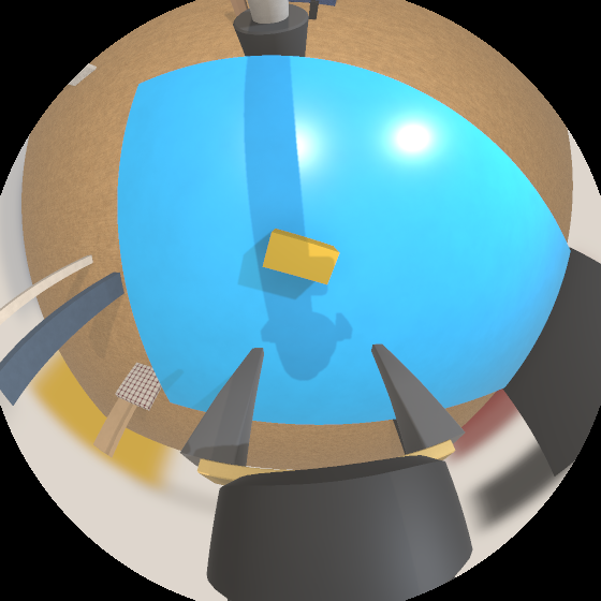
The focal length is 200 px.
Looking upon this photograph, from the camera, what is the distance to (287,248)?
174 mm

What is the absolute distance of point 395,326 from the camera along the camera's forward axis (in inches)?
10.11

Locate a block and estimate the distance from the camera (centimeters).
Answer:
[301,257], 17.8 centimeters

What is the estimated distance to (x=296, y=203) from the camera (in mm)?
184

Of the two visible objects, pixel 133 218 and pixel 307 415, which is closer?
pixel 133 218

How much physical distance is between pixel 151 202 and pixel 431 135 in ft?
1.128

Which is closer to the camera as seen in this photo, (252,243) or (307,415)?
(252,243)

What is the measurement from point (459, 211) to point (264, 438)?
295.0 centimetres

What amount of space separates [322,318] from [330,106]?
0.249 metres

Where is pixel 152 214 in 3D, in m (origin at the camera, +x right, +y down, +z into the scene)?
(-0.177, -0.104, 0.175)

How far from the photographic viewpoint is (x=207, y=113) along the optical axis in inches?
5.02

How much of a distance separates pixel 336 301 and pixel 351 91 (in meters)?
0.252

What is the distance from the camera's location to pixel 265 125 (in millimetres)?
142

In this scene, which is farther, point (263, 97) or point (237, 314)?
point (237, 314)

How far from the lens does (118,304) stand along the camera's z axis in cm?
124.5

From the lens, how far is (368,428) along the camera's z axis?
219.7 centimetres

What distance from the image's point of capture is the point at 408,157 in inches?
6.14

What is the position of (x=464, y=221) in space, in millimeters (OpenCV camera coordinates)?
(220, -106, 186)
